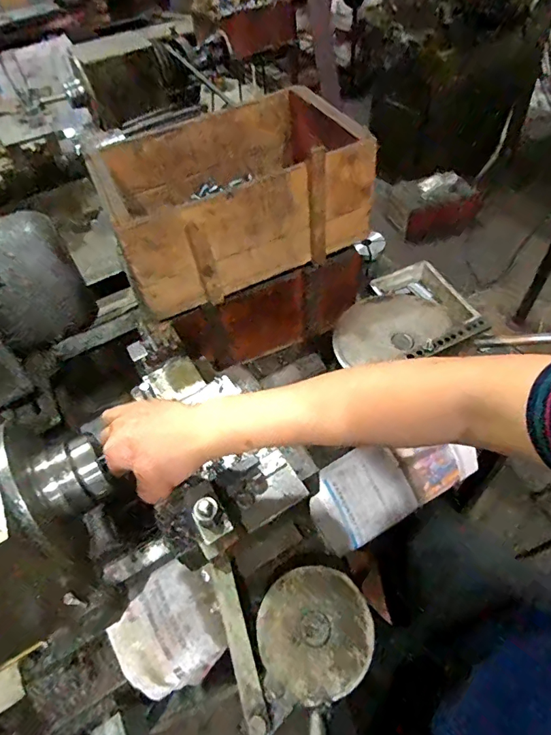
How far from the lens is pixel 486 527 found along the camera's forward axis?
2.140 ft

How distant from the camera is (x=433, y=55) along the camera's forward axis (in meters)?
2.102

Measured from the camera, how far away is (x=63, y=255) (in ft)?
2.133

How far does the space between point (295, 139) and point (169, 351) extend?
1.435 feet

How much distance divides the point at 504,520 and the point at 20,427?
717mm

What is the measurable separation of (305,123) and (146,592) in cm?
73.5

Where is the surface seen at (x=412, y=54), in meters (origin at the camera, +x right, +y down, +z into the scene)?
(0.687, -1.566, 2.201)

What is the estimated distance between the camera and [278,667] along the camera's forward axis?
368 millimetres

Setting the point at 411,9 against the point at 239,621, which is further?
the point at 411,9

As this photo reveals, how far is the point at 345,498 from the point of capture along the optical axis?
1.974ft

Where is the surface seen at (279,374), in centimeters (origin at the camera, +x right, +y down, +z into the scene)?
(0.5, 1.0, 61.6)

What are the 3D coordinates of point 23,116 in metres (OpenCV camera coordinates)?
(-0.615, -0.614, 1.073)

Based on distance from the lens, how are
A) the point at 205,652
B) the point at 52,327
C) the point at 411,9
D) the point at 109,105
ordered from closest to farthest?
the point at 205,652
the point at 52,327
the point at 109,105
the point at 411,9

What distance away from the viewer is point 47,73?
2.285 m

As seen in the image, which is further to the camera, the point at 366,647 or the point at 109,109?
the point at 109,109

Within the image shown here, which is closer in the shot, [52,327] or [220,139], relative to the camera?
[52,327]

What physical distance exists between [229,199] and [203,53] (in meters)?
0.951

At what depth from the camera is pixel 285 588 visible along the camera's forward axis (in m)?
0.400

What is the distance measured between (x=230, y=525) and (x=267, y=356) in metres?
0.439

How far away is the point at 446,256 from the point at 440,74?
0.859 metres

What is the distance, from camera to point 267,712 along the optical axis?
349mm

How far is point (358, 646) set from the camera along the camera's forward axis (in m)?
0.375

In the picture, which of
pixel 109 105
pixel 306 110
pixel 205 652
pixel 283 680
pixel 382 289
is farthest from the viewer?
pixel 109 105
